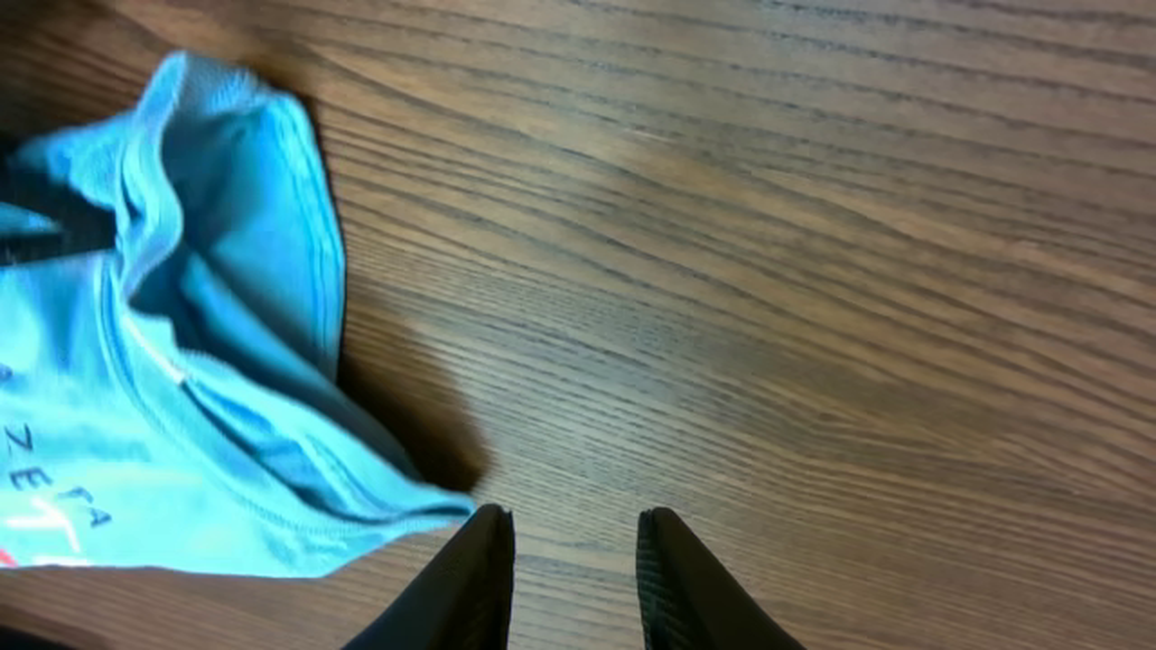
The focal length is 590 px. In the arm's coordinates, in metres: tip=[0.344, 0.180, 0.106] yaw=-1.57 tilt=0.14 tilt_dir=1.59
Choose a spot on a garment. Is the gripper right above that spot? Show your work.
Garment: pixel (190, 463)
Spot straight below the gripper: (620, 287)
Offset right in the image ≈ -0.162 m
Offset up in the image ≈ -0.073 m
Image right, in the arm's axes = (cos(yaw), sin(yaw)) = (cos(-1.57), sin(-1.57)) = (0.001, -1.000)
Image up, in the arm's axes = (-sin(yaw), cos(yaw)) = (1.000, 0.001)
Move = offset right × image right + offset up × image up = -0.162 × (0.001, -1.000) + (-0.073) × (1.000, 0.001) = (-0.073, 0.162) m
Goal = tip + move = (0.344, 0.180) + (-0.073, 0.162) = (0.271, 0.342) m
Length of the move = √((-0.073)² + 0.162²) = 0.178 m
Lined up (within 0.02 m)? 0.178 ≥ 0.02, so no
